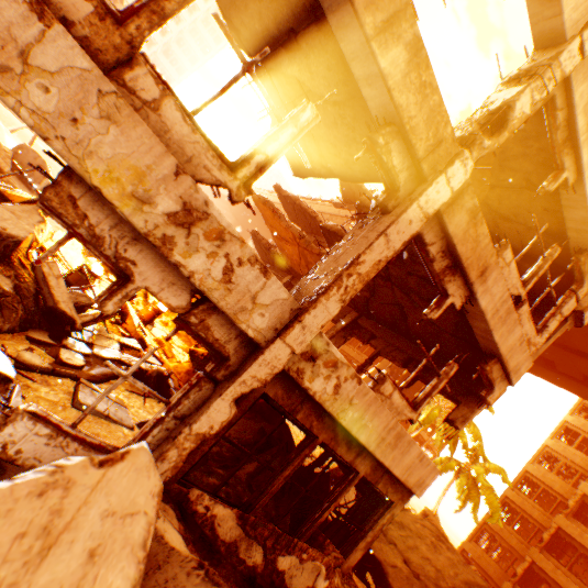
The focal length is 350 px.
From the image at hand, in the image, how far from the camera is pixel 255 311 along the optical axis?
3.98 m

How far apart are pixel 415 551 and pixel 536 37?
36.2ft

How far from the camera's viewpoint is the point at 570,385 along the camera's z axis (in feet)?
78.5

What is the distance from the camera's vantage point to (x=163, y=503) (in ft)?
13.5

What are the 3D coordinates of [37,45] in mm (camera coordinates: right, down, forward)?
(-1827, -1773, 2542)

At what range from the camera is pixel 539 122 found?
6223mm

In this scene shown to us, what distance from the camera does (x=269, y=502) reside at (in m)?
6.10

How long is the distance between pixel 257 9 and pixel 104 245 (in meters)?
3.94

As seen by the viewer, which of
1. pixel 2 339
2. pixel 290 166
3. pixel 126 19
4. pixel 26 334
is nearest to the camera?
pixel 126 19

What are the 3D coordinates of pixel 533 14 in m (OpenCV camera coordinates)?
(3.41, -3.97, 5.01)

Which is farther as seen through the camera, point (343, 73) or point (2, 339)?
point (2, 339)

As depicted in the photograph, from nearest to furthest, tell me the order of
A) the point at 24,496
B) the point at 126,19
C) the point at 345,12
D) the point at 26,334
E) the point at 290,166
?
the point at 24,496 → the point at 126,19 → the point at 345,12 → the point at 26,334 → the point at 290,166

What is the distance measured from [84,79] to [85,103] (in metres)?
0.17

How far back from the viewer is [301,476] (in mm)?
8074

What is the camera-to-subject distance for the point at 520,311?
6723 millimetres

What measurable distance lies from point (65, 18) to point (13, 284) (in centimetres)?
541

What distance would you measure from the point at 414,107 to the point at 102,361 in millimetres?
6902

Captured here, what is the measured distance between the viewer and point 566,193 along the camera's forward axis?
21.8ft

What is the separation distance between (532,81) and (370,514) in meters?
7.66

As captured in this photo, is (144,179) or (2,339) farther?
(2,339)

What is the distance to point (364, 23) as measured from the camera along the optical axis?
141 inches

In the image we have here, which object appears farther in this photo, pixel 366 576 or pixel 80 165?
pixel 366 576

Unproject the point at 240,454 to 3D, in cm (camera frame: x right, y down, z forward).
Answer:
(-106, 318, 694)
